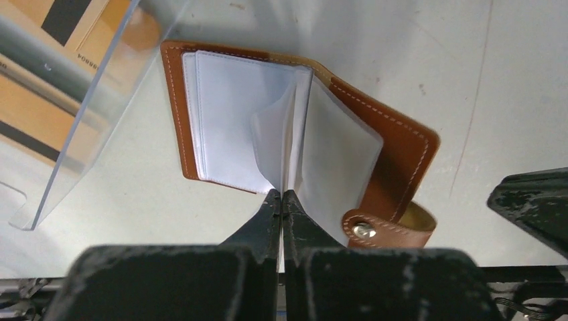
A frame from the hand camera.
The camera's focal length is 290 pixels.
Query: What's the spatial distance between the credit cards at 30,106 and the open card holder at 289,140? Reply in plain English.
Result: Best guess: 0.156 m.
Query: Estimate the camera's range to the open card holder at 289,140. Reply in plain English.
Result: 0.153 m.
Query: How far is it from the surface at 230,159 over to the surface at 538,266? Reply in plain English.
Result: My estimate is 0.289 m.
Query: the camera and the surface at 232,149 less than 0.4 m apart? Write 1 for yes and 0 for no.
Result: 1
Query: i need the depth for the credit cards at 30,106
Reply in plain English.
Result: About 0.170 m.
